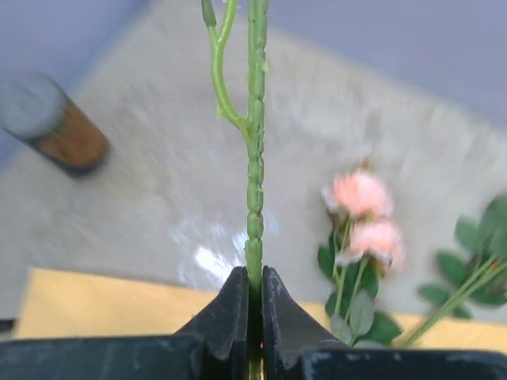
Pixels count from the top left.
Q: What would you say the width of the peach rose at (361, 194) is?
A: roughly 4.5 cm
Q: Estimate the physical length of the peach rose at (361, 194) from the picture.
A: I make the peach rose at (361, 194) about 6.7 cm.
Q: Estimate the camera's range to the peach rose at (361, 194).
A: Roughly 35.2 cm.
